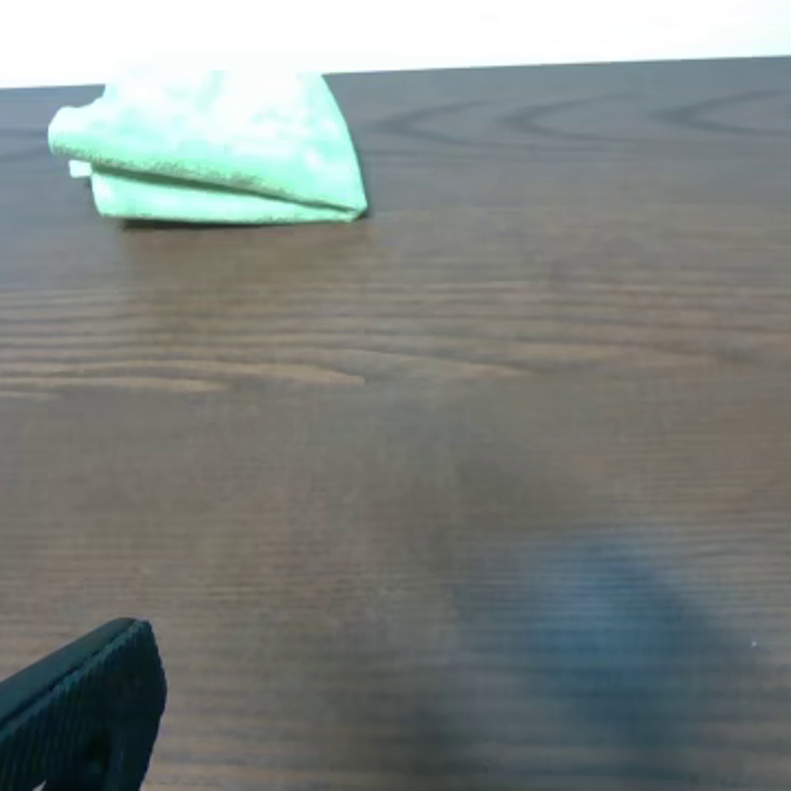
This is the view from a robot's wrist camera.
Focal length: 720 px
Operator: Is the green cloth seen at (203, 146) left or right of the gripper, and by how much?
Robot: Left: 14.4 centimetres
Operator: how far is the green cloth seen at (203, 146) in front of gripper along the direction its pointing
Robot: Around 32.5 centimetres
